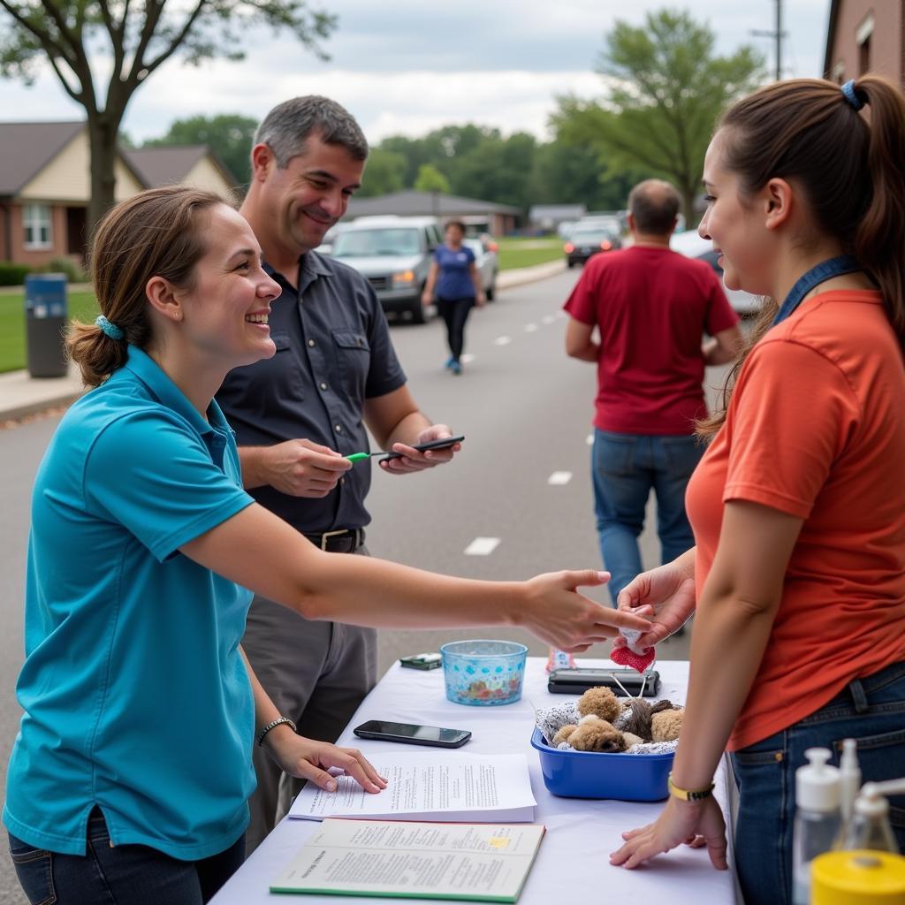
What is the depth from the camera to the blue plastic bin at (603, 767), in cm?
256.8
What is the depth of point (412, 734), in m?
2.97
